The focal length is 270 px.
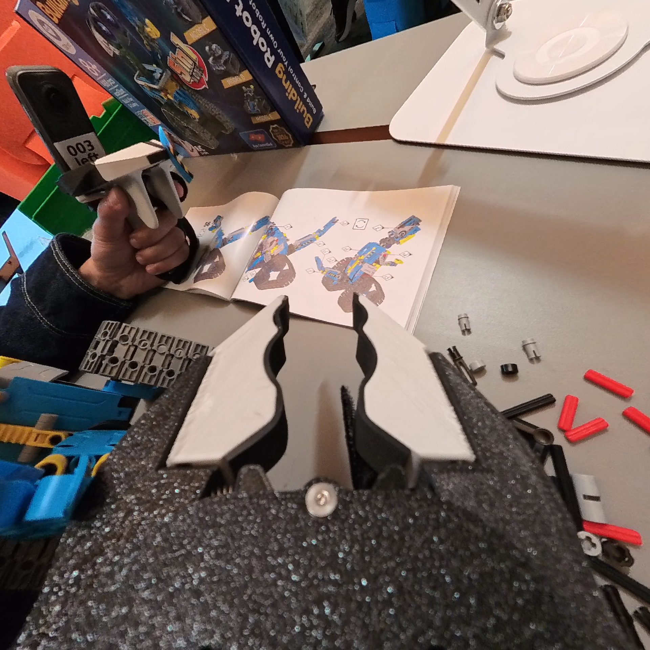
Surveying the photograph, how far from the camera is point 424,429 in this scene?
2.70 inches

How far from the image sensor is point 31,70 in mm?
232

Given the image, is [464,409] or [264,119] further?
[264,119]

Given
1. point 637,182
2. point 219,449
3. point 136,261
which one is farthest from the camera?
point 136,261

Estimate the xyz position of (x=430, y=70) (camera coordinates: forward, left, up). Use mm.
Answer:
(277, -107, 258)

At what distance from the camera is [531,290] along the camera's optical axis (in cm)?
15.4

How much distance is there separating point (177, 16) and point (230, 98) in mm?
73

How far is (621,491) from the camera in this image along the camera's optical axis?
10.9cm

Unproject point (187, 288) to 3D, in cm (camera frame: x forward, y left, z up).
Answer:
(30.5, 15.3, 4.1)

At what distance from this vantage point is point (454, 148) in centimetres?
22.1

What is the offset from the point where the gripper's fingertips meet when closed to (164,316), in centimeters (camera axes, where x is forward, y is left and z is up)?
(17.1, 18.9, -0.5)

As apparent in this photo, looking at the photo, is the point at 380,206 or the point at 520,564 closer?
the point at 520,564

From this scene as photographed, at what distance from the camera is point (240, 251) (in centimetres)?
28.2

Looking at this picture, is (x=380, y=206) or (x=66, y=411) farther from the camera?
(x=380, y=206)

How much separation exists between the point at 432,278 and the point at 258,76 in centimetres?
26.2

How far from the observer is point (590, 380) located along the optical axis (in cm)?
12.5

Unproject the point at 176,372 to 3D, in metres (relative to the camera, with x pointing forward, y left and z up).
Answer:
(0.198, 0.108, -0.034)

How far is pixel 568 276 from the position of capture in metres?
0.15

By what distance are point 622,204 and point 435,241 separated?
0.10 m

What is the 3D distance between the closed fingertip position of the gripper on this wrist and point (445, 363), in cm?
7.9

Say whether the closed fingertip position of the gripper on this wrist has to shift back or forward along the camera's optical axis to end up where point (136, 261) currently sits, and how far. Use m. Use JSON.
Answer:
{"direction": "forward", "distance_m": 0.162}

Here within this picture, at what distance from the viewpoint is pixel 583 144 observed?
0.557 ft

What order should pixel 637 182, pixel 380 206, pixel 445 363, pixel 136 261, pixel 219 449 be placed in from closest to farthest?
pixel 219 449
pixel 445 363
pixel 637 182
pixel 380 206
pixel 136 261

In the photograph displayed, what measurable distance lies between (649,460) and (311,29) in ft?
10.06

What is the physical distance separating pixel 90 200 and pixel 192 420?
0.32m

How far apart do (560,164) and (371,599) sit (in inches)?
9.63

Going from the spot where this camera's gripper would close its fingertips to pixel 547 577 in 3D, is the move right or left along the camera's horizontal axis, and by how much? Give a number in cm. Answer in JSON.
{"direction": "right", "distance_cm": 3.8}
